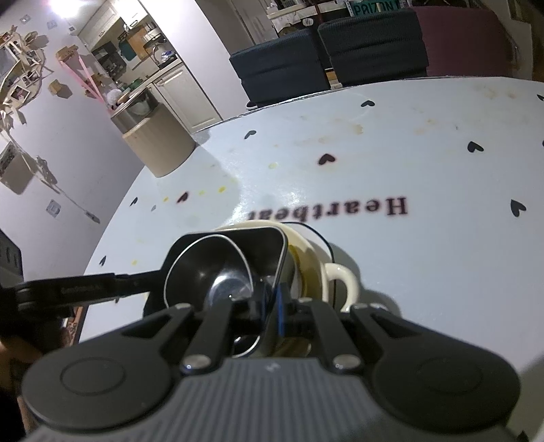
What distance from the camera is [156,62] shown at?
2.04 m

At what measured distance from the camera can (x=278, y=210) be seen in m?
0.38

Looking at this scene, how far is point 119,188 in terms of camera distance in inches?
42.06

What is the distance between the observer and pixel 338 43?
0.69 metres

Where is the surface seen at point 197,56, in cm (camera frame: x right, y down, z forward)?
(-69.6, -156.8, 180.4)

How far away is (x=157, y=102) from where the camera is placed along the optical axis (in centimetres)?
53.1

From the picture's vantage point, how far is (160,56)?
1.99 metres

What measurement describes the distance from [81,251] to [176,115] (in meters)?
2.16

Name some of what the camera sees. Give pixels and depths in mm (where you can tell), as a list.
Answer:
- beige ribbed container [159,147]: 566 mm
- round black bowl [211,268]
- cream dish [306,245]
- black square dish [261,245]

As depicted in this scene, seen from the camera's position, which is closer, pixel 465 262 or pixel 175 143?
pixel 465 262

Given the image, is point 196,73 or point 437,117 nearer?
point 437,117

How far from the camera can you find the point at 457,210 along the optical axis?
254 mm

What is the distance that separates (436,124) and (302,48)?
0.61 meters

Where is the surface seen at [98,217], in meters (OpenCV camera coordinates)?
(-0.814, -0.059, 0.964)

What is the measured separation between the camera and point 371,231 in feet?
0.97

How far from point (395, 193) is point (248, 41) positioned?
96.17 inches

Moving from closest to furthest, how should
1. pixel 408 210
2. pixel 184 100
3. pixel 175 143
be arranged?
pixel 408 210 → pixel 175 143 → pixel 184 100

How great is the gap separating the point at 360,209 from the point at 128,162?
1.21m
